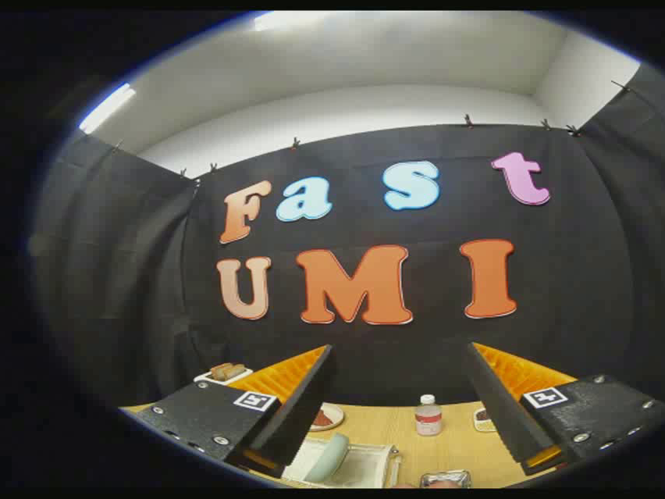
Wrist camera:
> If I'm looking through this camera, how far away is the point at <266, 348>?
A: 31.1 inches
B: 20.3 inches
A: 31.1 inches
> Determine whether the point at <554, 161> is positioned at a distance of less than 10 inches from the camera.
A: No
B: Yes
A: No
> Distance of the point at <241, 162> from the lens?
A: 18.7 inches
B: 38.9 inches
B: 38.9 inches
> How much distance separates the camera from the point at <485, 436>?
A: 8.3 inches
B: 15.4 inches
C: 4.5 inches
B: 15.4 inches
